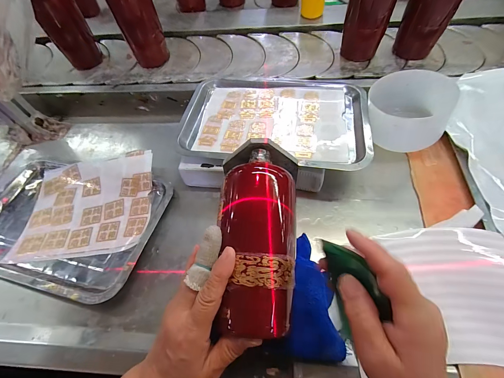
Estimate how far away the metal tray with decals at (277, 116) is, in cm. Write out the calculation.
Edge pixels: (180, 118), (372, 136)
True size ~ 32.8 cm
Size in pixels = sqrt((372 - 180)**2 + (136 - 118)**2) = 193 px
Focal length ~ 260 px
Depth = focal length * true size / size in pixels = 260 * 32.8 / 193 = 44.2 cm
